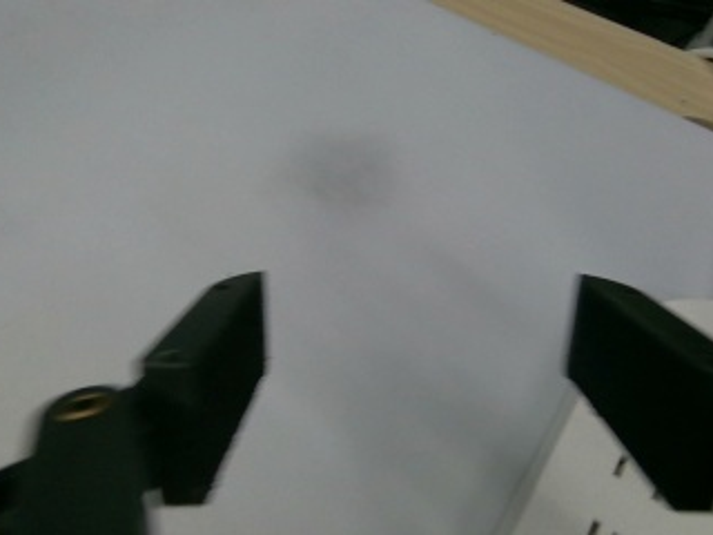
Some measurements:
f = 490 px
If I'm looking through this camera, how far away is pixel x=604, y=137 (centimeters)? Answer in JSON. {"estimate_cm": 27.4}
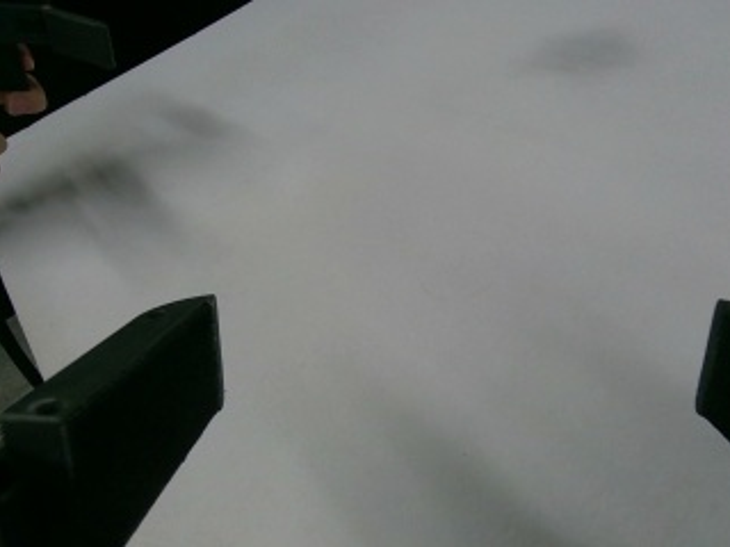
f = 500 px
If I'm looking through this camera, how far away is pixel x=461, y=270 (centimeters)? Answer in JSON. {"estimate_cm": 21.4}
